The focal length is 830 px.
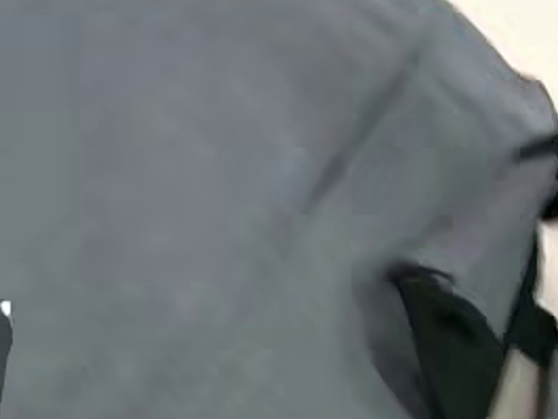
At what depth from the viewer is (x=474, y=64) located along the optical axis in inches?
16.30

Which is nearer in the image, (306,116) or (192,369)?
(192,369)

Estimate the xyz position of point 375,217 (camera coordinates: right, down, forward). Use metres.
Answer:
(0.033, 0.003, 0.294)

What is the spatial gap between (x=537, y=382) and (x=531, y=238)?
5.4 cm

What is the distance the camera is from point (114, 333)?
20.6cm

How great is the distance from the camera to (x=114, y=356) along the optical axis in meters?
0.20

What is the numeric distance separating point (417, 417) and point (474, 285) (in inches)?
1.74

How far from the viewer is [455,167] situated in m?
0.34

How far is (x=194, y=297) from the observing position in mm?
229

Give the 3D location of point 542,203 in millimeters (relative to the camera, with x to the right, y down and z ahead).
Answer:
(106, -2, 346)

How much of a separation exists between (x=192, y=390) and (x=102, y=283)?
1.43 inches

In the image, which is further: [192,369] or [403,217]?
[403,217]

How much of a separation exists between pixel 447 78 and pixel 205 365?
21.5 cm

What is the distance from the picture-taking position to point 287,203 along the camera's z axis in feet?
0.89

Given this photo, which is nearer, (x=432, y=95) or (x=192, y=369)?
(x=192, y=369)

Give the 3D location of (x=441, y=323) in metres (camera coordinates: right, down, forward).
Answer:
(0.046, 0.032, 0.240)

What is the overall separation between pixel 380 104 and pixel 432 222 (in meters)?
0.06

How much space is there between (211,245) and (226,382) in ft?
0.14

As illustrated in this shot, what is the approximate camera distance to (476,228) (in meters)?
0.30

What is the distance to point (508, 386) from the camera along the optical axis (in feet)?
0.98

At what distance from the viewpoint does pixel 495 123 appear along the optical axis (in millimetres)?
380
